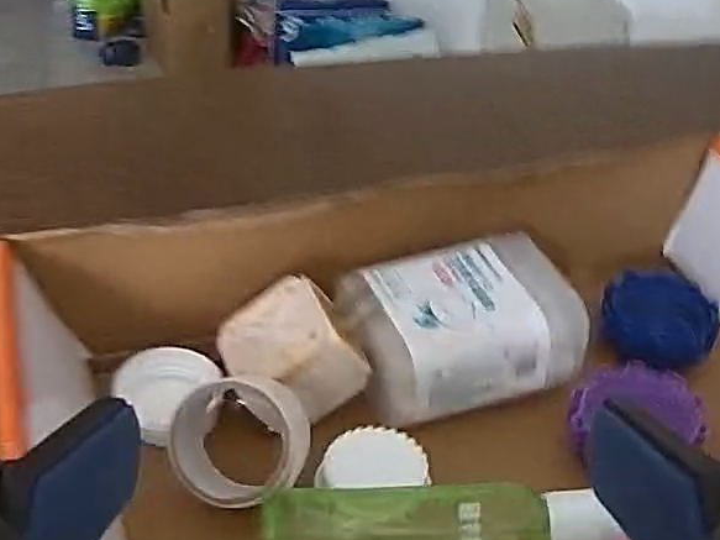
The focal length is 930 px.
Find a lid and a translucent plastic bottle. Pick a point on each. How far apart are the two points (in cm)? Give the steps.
Lid: pixel (369, 455), depth: about 30.8 cm
Translucent plastic bottle: pixel (499, 528), depth: about 25.2 cm
Gap across the image: about 3.8 cm
Depth gap = 30.8 - 25.2 = 5.6 cm
Total distance = sqrt(gap across the image^2 + depth gap^2) = sqrt(3.8^2 + 5.6^2) = 6.8 cm
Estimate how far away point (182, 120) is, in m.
0.543
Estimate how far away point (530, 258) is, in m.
0.368
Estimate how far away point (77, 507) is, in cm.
11.5
